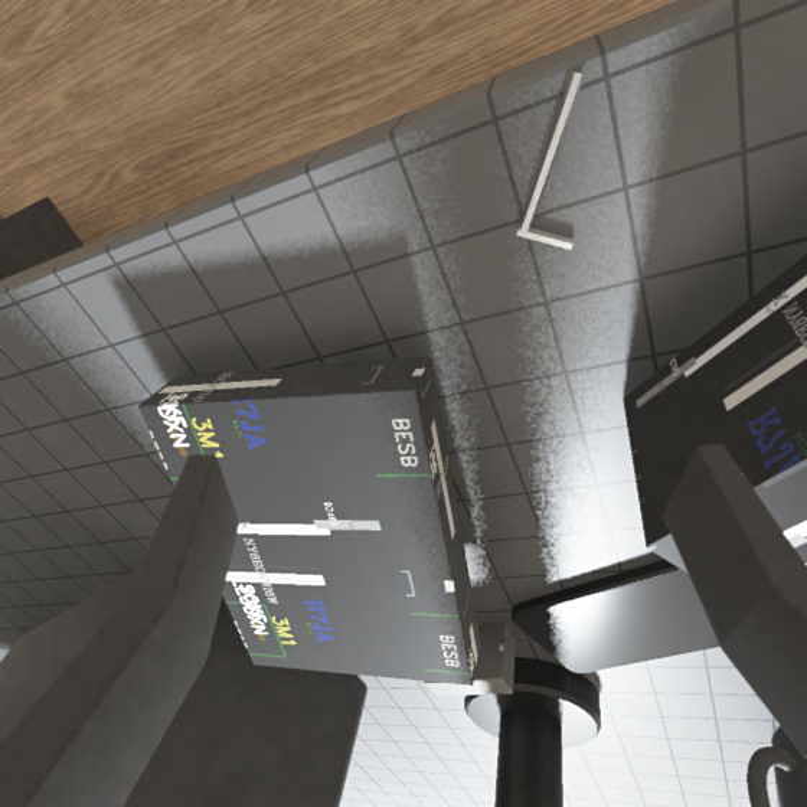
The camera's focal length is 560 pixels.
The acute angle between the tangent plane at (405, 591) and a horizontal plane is 10°.
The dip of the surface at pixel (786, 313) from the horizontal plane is 90°.
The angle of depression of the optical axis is 49°.
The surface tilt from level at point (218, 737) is 90°.
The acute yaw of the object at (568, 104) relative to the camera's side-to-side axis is 79°.
